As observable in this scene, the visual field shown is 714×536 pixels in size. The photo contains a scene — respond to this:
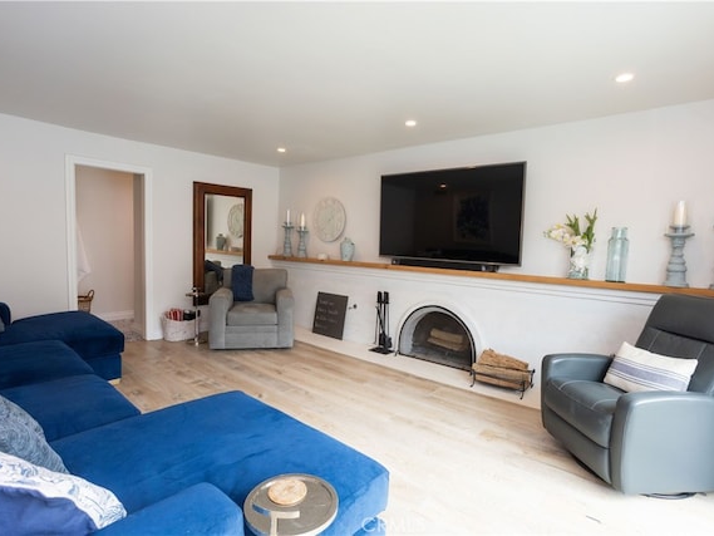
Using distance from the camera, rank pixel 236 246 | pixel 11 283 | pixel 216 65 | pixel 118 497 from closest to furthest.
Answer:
pixel 118 497, pixel 216 65, pixel 11 283, pixel 236 246

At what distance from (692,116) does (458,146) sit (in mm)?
1828

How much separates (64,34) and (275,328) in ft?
10.00

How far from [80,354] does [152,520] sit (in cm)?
279

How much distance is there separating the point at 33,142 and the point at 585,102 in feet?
15.9

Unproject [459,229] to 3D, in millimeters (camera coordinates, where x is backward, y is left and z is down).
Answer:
(-3848, -1019, -383)

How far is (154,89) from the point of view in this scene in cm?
283

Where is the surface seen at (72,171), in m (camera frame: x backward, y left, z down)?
(-4.06, 2.90, -0.98)

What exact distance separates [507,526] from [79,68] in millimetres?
3520

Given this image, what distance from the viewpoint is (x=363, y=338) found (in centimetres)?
474

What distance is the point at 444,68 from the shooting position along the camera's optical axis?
234cm

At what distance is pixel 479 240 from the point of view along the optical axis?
3718 mm

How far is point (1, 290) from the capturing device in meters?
3.75

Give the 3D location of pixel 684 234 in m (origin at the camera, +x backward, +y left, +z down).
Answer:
(-2.68, -2.28, -0.24)

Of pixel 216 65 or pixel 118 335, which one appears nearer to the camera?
pixel 216 65

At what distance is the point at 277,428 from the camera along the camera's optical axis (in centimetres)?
166

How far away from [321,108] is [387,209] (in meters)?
1.56

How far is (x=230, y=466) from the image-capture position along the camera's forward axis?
1.37 meters

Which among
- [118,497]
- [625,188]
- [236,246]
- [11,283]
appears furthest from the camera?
[236,246]

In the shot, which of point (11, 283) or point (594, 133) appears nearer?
point (594, 133)

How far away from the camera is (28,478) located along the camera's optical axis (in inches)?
34.8

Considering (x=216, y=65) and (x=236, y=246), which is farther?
(x=236, y=246)

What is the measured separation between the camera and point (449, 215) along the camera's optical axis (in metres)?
3.91
